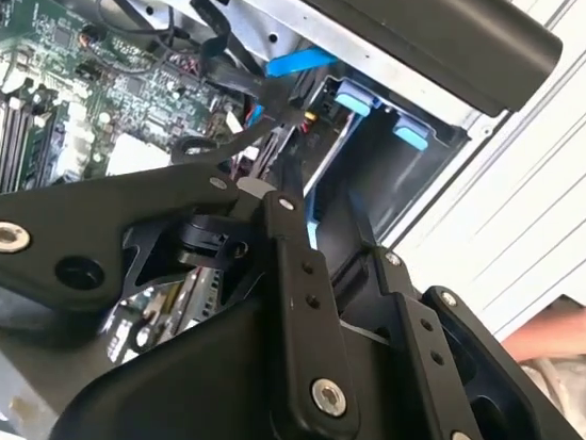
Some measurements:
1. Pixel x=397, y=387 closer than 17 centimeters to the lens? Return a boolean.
True
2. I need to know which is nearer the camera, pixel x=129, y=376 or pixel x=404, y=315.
Pixel x=129, y=376 is nearer the lens.
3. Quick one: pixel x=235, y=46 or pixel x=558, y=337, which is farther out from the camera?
It's pixel x=558, y=337.
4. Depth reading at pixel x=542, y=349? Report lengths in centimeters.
Roughly 58.7 centimeters.
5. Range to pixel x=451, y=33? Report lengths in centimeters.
I'd estimate 15.7 centimeters.
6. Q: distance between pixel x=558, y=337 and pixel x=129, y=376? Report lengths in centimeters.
The distance is about 66.2 centimeters.
